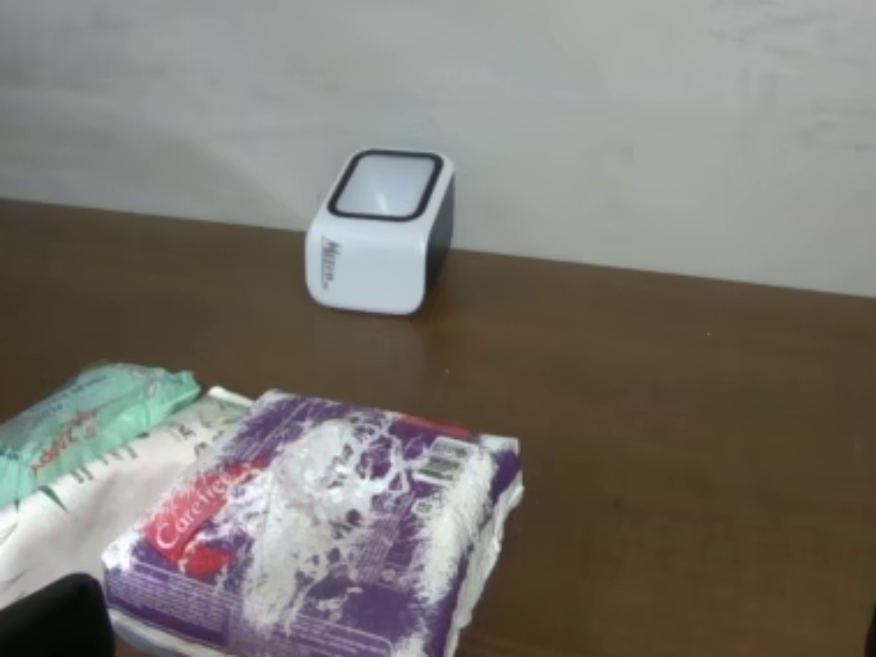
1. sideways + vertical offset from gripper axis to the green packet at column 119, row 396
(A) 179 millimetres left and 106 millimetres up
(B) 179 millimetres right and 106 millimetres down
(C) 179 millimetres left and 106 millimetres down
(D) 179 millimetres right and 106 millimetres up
(C)
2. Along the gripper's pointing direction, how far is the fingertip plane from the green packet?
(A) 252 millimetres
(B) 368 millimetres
(A)
